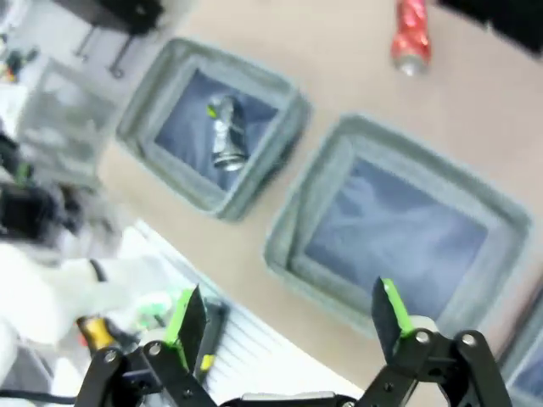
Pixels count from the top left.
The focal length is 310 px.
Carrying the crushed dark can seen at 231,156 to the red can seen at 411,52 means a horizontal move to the right in the frame.
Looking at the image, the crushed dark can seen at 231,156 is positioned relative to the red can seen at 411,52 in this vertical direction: down.
